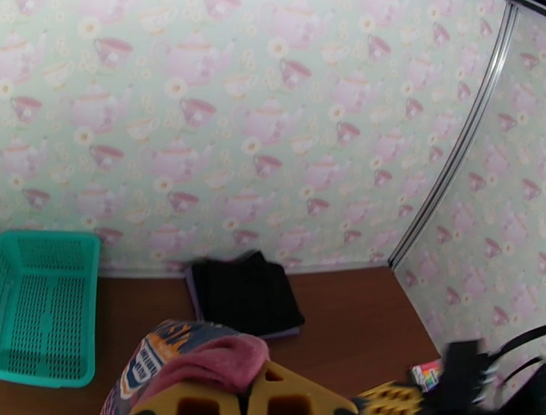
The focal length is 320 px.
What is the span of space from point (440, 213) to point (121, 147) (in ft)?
2.917

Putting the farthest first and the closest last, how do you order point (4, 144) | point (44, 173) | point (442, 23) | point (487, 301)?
point (487, 301) > point (442, 23) > point (44, 173) > point (4, 144)

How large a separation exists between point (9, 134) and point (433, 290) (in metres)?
1.168

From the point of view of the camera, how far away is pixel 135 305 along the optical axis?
0.632m

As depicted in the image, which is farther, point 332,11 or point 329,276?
point 329,276

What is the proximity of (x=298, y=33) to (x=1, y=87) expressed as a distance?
0.543m

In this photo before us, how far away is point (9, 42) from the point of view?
1.056ft

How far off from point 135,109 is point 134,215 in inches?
9.31

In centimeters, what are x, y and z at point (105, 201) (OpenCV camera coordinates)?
(-33.8, -1.4, 58.7)

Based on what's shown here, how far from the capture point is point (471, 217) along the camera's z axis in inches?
30.93

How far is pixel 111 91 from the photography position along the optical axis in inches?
18.16

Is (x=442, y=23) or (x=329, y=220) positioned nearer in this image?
(x=442, y=23)

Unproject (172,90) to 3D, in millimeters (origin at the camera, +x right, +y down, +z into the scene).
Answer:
(-170, -201, 501)

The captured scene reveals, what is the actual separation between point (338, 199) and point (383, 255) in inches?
14.07

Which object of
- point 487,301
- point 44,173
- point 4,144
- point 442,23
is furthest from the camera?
point 487,301

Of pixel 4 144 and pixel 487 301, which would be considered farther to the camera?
pixel 487 301

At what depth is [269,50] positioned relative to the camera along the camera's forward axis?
512mm

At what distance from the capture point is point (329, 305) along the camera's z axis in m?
0.797

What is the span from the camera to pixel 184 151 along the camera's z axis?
58.3 centimetres

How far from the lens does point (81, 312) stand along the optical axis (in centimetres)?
56.3

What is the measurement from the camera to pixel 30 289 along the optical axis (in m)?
0.544

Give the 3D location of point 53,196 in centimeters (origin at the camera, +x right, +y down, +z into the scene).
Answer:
(-44.3, -2.4, 53.4)

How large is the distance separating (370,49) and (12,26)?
665 millimetres
